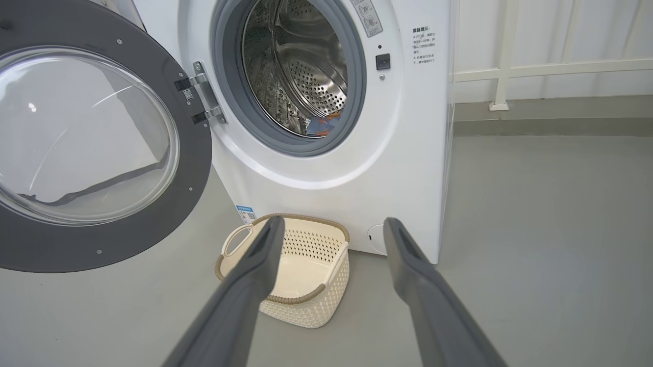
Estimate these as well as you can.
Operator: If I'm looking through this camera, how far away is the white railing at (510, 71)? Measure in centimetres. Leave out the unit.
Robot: 95
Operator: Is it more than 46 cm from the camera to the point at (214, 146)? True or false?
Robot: true
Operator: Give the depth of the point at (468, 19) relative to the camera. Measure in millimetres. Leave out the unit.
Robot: 930
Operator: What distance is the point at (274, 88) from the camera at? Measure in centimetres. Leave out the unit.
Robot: 72
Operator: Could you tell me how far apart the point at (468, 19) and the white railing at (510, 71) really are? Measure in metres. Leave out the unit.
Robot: 0.26
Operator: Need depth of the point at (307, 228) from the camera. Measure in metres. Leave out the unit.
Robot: 0.63
